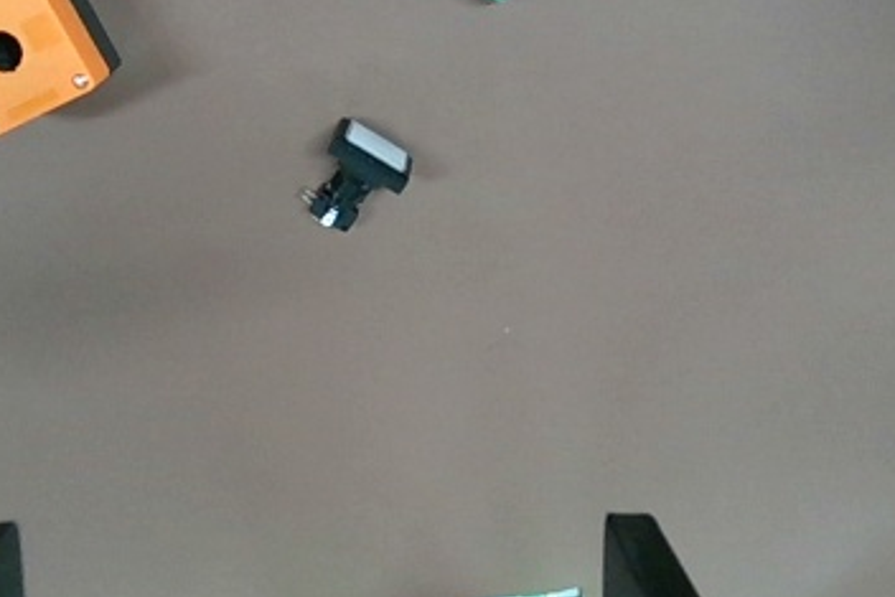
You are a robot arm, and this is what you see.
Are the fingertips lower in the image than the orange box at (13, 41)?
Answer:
yes
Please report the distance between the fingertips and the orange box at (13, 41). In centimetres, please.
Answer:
about 42.8cm
